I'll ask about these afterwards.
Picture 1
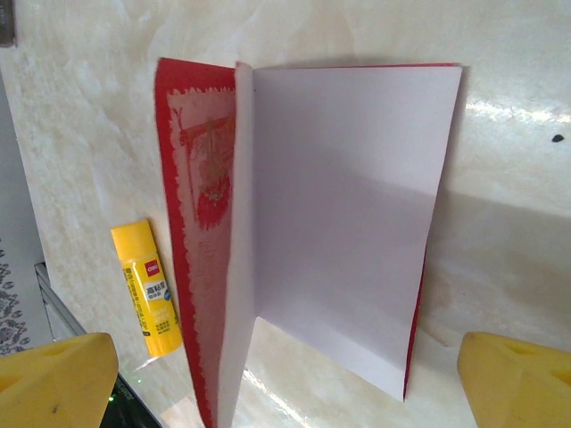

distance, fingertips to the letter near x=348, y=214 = 2.4 in
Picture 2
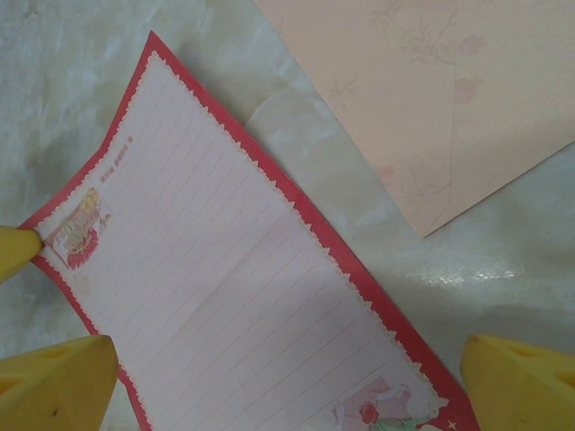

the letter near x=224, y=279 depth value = 7.0 in
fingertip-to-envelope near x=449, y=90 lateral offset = right by 2.2 in
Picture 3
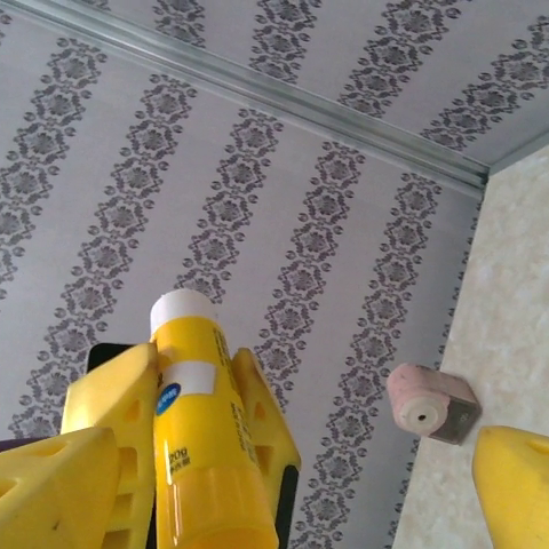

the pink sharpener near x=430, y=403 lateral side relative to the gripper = right
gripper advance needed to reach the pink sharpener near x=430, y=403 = 11.7 in
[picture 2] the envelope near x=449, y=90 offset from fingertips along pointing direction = 2.4 in
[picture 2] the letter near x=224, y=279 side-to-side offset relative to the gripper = left by 1.3 in
